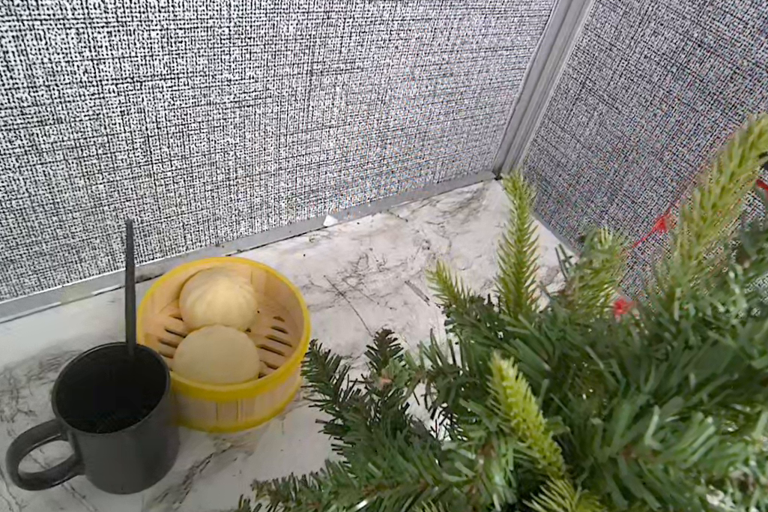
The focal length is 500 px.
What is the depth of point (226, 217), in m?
0.63
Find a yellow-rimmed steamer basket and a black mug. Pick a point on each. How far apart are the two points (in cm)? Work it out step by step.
Yellow-rimmed steamer basket: pixel (219, 409), depth ≈ 44.7 cm
Black mug: pixel (114, 409), depth ≈ 41.9 cm
Difference across the image ≈ 8.0 cm
Depth difference = 44.7 − 41.9 = 2.8 cm
Total distance = √(difference across the image² + depth difference²) = √(8.0² + 2.8²) = 8.5 cm
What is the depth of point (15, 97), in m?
0.43
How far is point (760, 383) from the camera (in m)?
0.15
